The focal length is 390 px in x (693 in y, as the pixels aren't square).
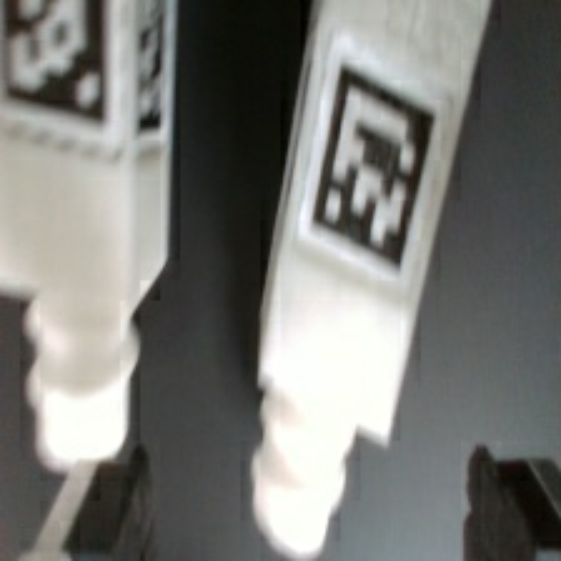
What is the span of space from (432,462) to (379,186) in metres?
0.06

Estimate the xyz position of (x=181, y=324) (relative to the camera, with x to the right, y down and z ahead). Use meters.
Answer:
(-0.028, 0.007, 0.107)

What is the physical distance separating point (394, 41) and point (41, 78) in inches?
2.75

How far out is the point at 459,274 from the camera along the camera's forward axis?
4.35 inches

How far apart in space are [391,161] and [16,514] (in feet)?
0.38

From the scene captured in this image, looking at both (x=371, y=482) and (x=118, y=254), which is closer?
(x=118, y=254)

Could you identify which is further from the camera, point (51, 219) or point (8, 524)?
point (8, 524)

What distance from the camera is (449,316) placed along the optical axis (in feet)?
0.37

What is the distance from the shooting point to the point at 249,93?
10.2 cm

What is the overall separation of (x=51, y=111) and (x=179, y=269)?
3.7cm

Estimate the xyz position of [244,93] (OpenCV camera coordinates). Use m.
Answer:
(-0.010, -0.026, 0.102)

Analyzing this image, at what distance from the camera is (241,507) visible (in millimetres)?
116

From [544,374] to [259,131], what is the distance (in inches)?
3.61

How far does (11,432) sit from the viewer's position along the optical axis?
0.11m

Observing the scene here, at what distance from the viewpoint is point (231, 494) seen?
0.377ft

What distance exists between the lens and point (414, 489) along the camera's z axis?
118 millimetres

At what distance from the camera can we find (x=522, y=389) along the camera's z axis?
11.6 cm

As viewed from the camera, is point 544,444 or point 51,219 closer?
point 51,219

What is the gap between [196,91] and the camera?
0.10 metres

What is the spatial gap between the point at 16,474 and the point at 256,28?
0.10m

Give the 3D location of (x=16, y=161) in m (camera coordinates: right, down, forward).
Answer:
(-0.056, -0.013, 0.082)
